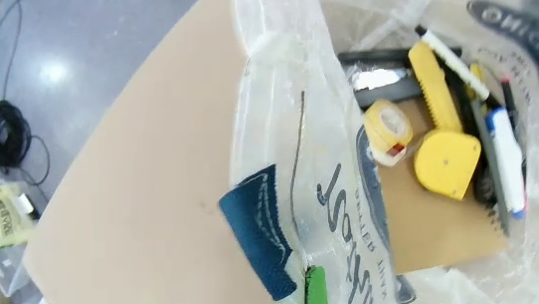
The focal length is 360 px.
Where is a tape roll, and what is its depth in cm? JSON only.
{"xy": [386, 132], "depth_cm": 30.7}
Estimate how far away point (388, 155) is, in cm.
31.3
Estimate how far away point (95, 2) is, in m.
1.242
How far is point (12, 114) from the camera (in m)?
1.337
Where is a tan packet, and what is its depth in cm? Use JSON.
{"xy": [445, 228], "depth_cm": 32.2}
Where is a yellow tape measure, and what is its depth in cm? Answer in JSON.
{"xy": [447, 157], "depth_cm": 30.5}
